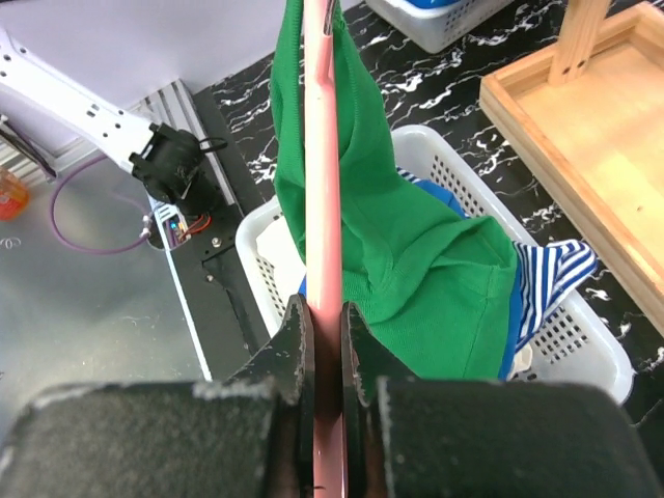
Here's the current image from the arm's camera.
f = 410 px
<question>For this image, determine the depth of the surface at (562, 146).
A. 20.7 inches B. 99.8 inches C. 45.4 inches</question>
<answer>A. 20.7 inches</answer>
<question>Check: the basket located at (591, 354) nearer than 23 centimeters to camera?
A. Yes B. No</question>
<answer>B. No</answer>
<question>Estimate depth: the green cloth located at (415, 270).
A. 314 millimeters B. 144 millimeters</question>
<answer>A. 314 millimeters</answer>
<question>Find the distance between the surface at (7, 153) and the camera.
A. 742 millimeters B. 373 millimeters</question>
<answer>A. 742 millimeters</answer>
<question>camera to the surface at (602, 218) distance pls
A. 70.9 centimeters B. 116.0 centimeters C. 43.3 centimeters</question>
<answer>C. 43.3 centimeters</answer>
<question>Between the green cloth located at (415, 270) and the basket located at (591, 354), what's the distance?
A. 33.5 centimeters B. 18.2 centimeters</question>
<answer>B. 18.2 centimeters</answer>
